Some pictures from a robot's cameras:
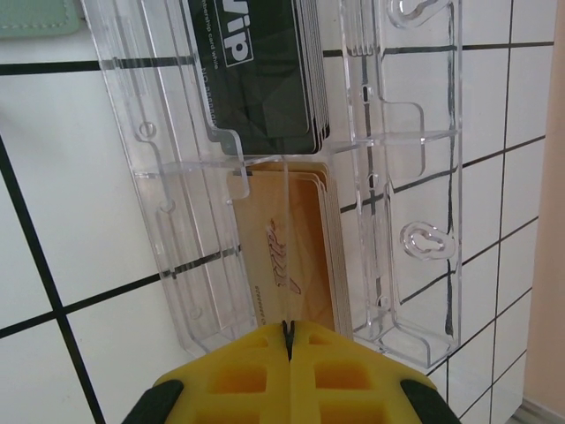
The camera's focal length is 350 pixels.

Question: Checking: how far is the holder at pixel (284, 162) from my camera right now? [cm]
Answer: 12.6 cm.

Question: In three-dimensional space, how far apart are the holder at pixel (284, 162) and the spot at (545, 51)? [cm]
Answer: 39.1 cm.

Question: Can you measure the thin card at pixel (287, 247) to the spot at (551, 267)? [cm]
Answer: 47.1 cm.

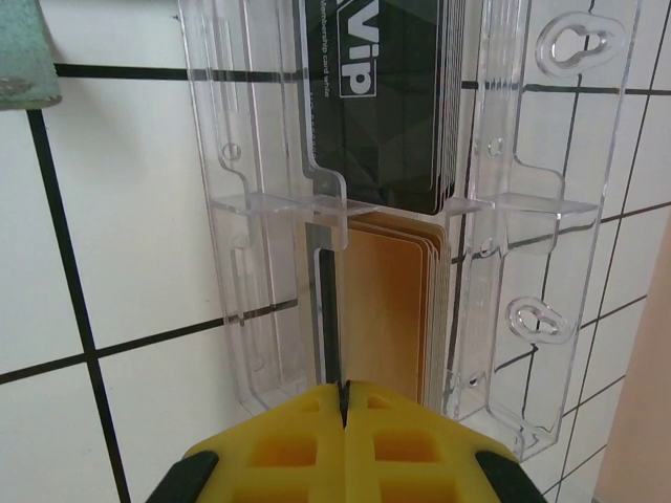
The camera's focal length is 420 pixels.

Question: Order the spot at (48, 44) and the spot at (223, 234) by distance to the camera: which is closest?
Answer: The spot at (48, 44).

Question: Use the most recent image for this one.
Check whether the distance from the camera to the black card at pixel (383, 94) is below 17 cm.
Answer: Yes.

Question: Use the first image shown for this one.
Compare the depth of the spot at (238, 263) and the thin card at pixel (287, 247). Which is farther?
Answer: The spot at (238, 263).

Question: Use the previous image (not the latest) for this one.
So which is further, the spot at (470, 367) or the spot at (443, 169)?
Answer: The spot at (470, 367).

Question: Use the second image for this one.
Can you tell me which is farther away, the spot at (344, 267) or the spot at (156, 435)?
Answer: The spot at (156, 435).

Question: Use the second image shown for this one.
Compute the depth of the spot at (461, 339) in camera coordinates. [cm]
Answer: 27.7 cm.

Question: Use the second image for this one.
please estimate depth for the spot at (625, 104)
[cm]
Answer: 30.7 cm.

